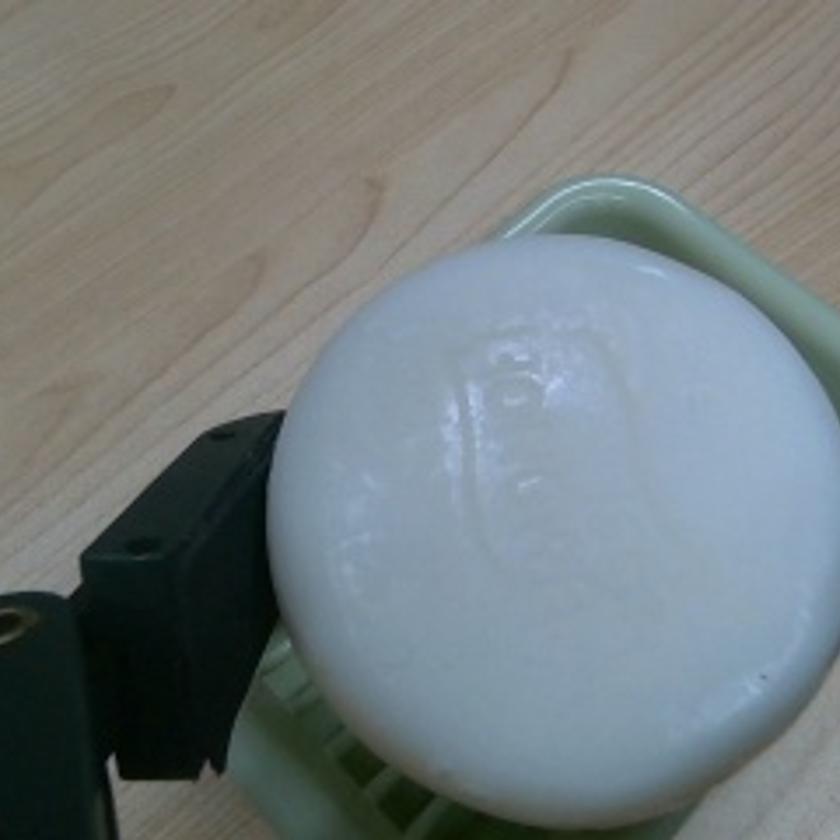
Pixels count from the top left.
sensor-to-round white soap bar distance (centimetres)	7.4
the round white soap bar_width (centimetres)	6.0
